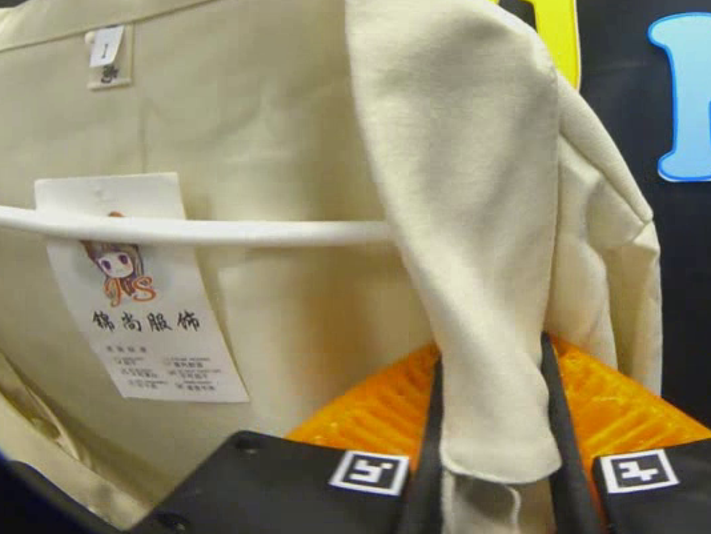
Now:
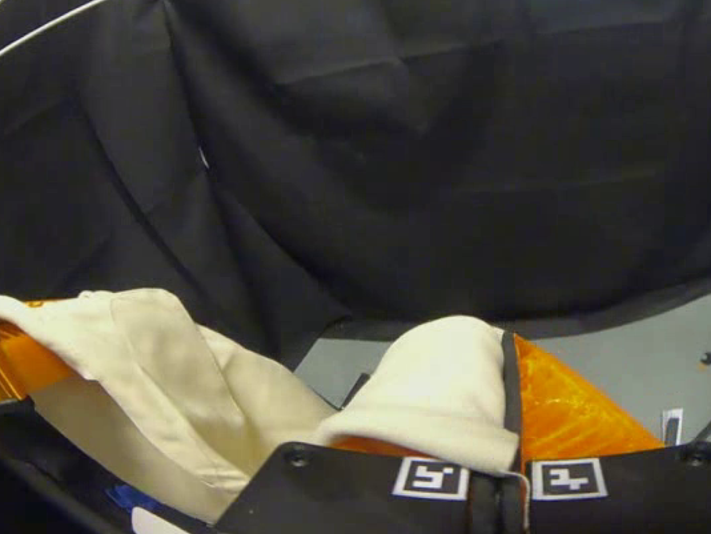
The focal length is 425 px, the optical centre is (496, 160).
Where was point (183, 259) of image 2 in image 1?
hidden
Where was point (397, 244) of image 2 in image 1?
hidden
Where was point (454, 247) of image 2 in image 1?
hidden
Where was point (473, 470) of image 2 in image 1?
on the gripper
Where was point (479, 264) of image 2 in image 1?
hidden
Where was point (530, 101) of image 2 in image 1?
hidden
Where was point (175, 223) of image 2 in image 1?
hidden
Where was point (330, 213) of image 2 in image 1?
hidden
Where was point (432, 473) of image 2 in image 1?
on the gripper
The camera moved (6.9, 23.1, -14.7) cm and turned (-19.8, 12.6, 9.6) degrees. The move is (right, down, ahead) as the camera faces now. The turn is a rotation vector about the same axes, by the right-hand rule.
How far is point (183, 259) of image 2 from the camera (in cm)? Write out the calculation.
Match in image 1: hidden, so can't triangulate
Estimated depth ≈ 84.0 cm
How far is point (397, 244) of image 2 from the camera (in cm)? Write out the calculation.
Match in image 1: hidden, so can't triangulate
Estimated depth ≈ 101.4 cm
